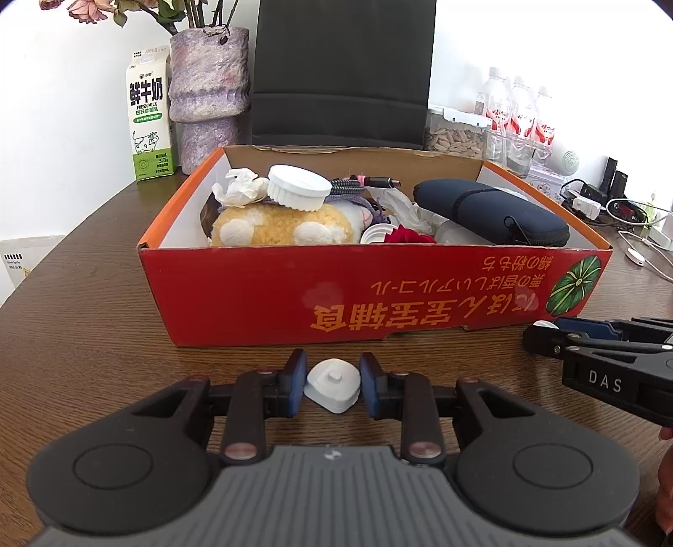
[INFO] farther from camera (the fresh milk carton vs the white plastic lid at x=332, y=382): the fresh milk carton
[INFO] true width of the white plastic lid at x=332, y=382: 2.7 centimeters
[INFO] the red box z-depth: 15.8 centimeters
